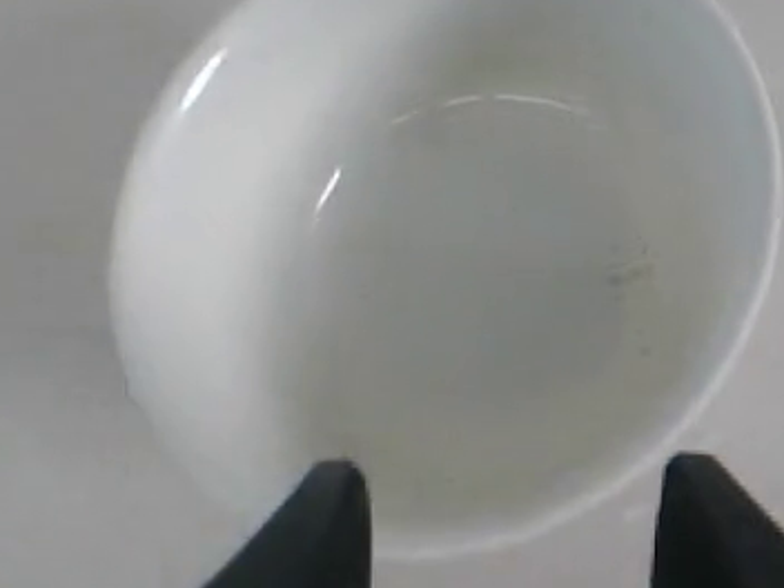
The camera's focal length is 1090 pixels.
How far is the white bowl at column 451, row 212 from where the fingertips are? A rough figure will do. About 15 cm
